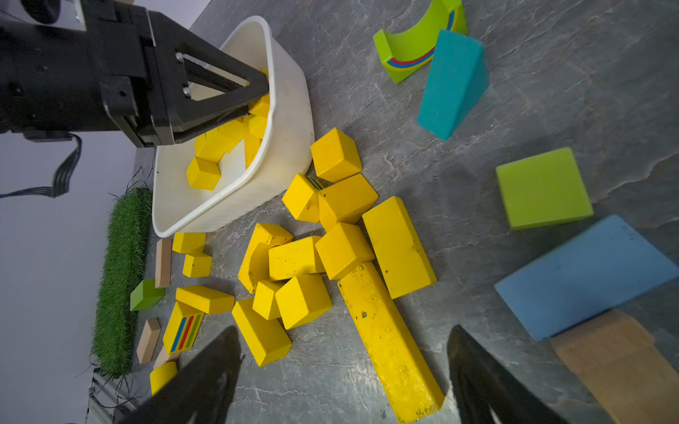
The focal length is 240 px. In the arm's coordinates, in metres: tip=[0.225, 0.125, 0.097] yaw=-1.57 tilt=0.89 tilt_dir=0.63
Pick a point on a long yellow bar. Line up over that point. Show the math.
Long yellow bar: at (389, 352)
Going straight down, the gripper lands at: (416, 309)
Error right in the picture ≈ -0.015 m
Error up in the picture ≈ -0.024 m
Picture right, in the arm's axes = (cos(yaw), sin(yaw)) = (cos(-1.57), sin(-1.57)) = (0.001, -1.000)
Picture up, in the arm's axes = (-sin(yaw), cos(yaw)) = (1.000, 0.001)
Move = error right · picture right + error up · picture up = -0.015 · (0.001, -1.000) + (-0.024) · (1.000, 0.001) = (-0.024, 0.015) m
Goal = tip + move = (0.225, 0.125) + (-0.024, 0.015) = (0.201, 0.140) m
Length of the move = √((-0.024)² + 0.015²) = 0.028 m
Lined up before moving (within 0.02 m)? 0.028 ≥ 0.02, so no
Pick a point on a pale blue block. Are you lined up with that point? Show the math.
Pale blue block: at (587, 275)
Going straight down, the gripper lands at: (416, 309)
Error right in the picture ≈ 0.085 m
Error up in the picture ≈ 0.025 m
Picture right, in the arm's axes = (cos(yaw), sin(yaw)) = (cos(-1.57), sin(-1.57)) = (0.001, -1.000)
Picture up, in the arm's axes = (-sin(yaw), cos(yaw)) = (1.000, 0.001)
Move = error right · picture right + error up · picture up = 0.085 · (0.001, -1.000) + 0.025 · (1.000, 0.001) = (0.025, -0.085) m
Goal = tip + move = (0.225, 0.125) + (0.025, -0.085) = (0.250, 0.040) m
Length of the move = √(0.025² + (-0.085)²) = 0.089 m
Lined up (within 0.02 m)? 0.089 ≥ 0.02, so no
